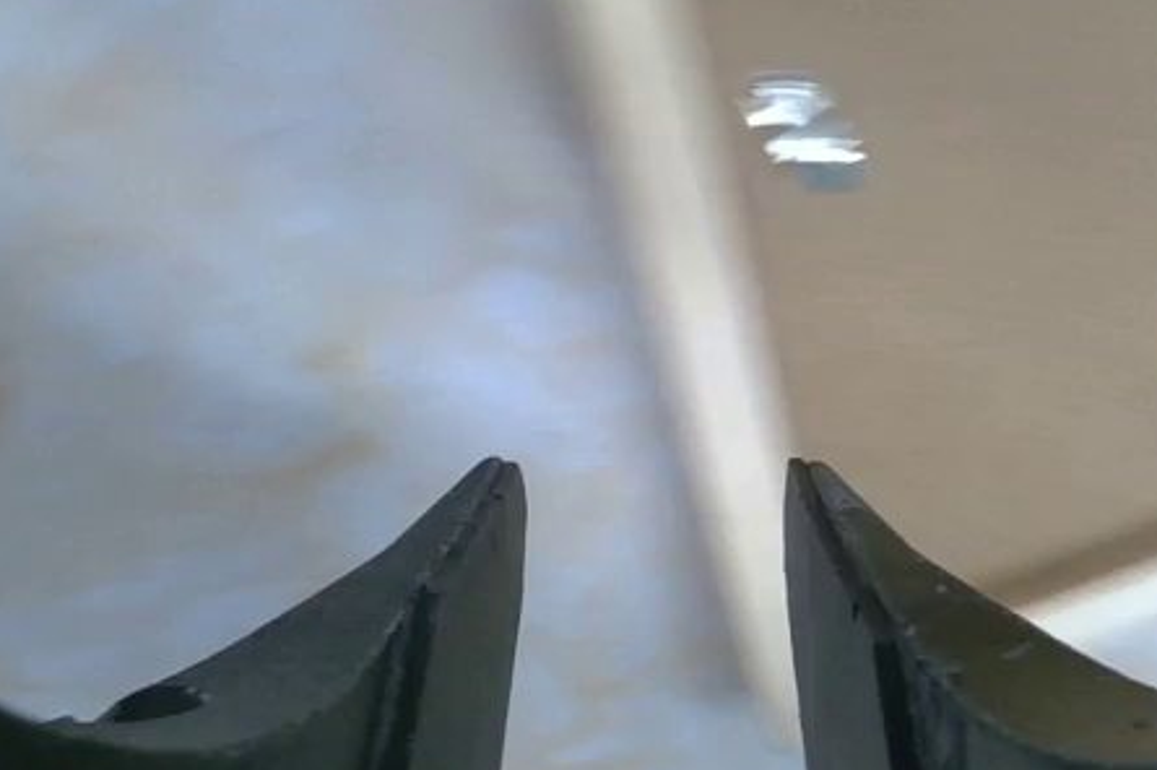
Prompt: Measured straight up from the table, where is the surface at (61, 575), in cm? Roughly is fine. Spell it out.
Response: zero centimetres

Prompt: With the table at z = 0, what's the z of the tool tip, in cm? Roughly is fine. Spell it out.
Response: six centimetres

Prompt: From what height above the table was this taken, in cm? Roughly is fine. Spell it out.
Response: nineteen centimetres

